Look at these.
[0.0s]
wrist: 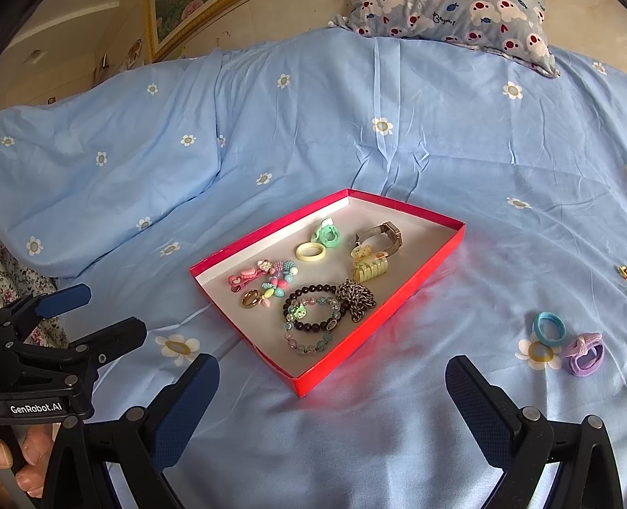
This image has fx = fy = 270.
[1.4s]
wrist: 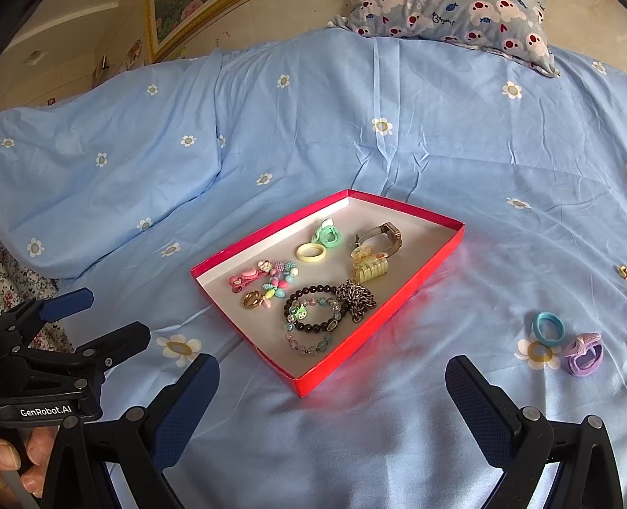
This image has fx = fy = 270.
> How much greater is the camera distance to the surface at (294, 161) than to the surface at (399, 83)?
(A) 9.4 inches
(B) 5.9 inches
B
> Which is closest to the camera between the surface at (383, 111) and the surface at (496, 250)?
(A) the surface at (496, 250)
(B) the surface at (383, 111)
A
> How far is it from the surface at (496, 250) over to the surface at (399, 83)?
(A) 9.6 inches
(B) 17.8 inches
B
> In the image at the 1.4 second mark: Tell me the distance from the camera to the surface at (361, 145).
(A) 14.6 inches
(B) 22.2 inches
B
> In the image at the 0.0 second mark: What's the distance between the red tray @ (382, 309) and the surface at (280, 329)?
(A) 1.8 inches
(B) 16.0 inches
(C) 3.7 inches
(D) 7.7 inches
C
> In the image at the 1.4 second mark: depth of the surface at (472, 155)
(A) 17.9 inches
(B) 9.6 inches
A
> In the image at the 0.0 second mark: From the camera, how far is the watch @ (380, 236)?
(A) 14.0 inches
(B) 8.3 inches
A
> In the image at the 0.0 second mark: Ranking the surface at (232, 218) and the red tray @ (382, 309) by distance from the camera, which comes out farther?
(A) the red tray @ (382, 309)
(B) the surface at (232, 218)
B
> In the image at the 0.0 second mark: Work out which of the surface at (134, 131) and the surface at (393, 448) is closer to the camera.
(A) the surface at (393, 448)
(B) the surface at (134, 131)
A
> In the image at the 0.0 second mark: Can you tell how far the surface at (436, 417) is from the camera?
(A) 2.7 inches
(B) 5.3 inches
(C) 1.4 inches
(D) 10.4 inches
B
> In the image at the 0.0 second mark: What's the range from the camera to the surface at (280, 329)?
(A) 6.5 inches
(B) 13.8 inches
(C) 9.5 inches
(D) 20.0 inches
C
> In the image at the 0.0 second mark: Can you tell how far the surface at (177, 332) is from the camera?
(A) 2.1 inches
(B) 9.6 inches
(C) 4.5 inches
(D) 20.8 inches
B
